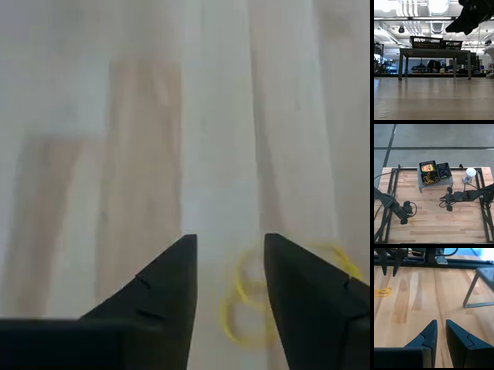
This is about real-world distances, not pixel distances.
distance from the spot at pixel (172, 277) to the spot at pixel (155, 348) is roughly 2.6 cm
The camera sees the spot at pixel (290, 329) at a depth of 8.3 cm.
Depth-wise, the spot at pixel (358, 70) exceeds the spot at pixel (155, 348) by 16.5 cm.
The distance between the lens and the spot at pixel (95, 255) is 17.5 cm.
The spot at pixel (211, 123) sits 19.8 cm from the camera.
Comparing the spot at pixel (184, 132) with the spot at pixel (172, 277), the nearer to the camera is the spot at pixel (172, 277).
